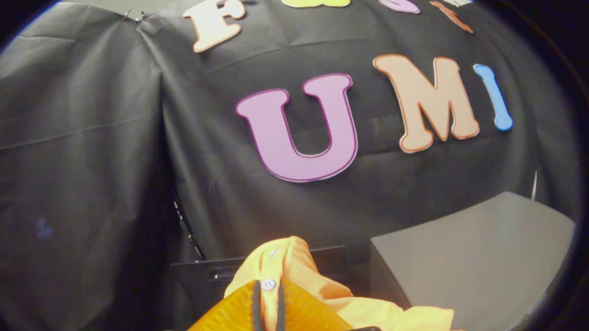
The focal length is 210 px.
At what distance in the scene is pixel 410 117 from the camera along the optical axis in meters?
0.484

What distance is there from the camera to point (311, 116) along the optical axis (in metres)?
0.541

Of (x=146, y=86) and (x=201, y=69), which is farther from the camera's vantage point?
(x=201, y=69)

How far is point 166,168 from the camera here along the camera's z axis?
0.489 meters

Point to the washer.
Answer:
(476, 265)

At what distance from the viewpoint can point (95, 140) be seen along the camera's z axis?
0.302 meters

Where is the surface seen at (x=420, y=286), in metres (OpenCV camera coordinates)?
(0.145, 0.142, 0.168)

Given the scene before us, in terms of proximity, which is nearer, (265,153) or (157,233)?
(157,233)

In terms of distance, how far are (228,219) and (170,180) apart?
21.5cm

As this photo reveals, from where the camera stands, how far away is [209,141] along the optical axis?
1.943 ft

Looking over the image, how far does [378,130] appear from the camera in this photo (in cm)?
51.7

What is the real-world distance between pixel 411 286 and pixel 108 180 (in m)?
0.540

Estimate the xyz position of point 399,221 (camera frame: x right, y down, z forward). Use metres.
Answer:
(0.311, 0.173, 0.554)

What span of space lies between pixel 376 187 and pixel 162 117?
618mm

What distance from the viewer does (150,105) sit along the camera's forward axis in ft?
1.524

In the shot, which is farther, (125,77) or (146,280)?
(125,77)

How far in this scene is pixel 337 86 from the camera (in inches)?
19.69

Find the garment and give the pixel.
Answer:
(305, 278)

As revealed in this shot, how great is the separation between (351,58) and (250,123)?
13.55 inches
